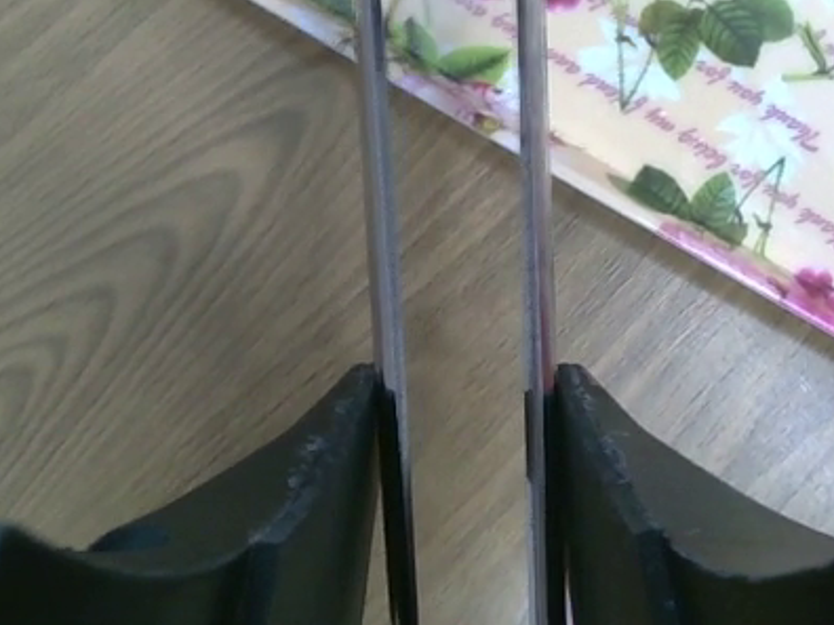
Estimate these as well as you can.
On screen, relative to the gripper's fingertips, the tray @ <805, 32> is higher.
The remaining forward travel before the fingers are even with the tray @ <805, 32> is 3.6 in.
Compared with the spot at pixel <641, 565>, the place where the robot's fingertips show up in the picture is higher.
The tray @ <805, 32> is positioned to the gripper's right.
